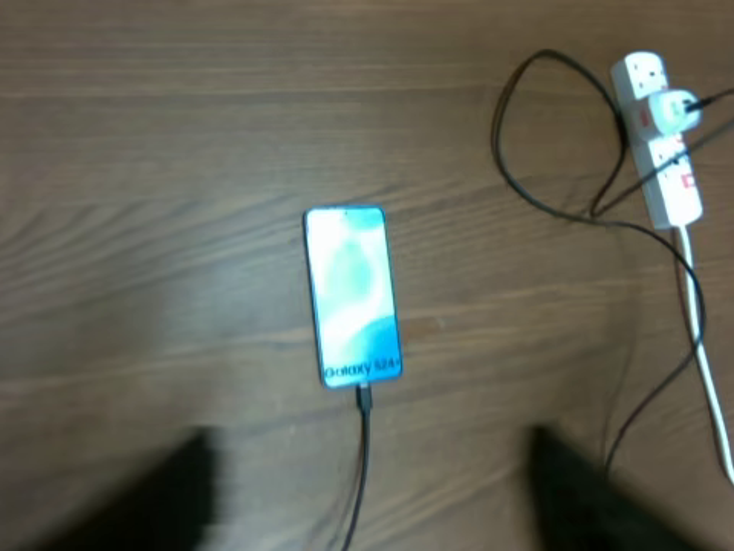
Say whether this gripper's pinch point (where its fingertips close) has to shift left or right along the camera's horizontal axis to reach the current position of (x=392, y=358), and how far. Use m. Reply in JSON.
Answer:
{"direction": "right", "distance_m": 0.024}

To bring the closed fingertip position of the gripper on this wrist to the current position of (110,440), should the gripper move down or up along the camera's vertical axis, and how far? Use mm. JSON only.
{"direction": "down", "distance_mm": 91}

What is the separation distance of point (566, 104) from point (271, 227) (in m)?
0.368

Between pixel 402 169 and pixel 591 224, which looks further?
pixel 591 224

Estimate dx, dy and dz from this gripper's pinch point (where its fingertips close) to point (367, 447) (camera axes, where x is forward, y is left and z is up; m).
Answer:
(0.342, -0.002, -0.118)

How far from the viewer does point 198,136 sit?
1.373ft

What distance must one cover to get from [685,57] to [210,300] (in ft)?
2.176

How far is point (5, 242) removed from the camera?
36.2 centimetres

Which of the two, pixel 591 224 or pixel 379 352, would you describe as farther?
pixel 591 224

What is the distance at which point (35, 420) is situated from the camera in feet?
1.172

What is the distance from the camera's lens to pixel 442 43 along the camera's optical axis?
514 mm

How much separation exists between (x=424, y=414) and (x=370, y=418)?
54mm

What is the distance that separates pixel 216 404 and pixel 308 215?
0.176 metres

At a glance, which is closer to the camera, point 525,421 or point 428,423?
point 428,423

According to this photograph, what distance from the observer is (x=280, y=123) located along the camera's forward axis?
1.460ft

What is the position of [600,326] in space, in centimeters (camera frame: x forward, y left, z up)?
(54.6, -25.6, -5.6)

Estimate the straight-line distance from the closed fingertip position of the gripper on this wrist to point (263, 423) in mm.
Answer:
340

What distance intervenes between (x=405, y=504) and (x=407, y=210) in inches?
10.67

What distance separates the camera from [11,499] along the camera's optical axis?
0.347 meters

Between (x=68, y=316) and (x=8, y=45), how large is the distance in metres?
0.214

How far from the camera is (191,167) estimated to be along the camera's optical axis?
0.414 metres

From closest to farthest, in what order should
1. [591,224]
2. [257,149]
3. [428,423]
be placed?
[257,149]
[428,423]
[591,224]

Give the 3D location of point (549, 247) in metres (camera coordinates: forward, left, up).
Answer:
(0.533, -0.195, 0.030)

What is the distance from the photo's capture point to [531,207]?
0.530 m

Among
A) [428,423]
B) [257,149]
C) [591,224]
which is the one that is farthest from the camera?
[591,224]

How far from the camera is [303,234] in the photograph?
0.440m

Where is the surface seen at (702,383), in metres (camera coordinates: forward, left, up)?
(0.591, -0.400, -0.129)
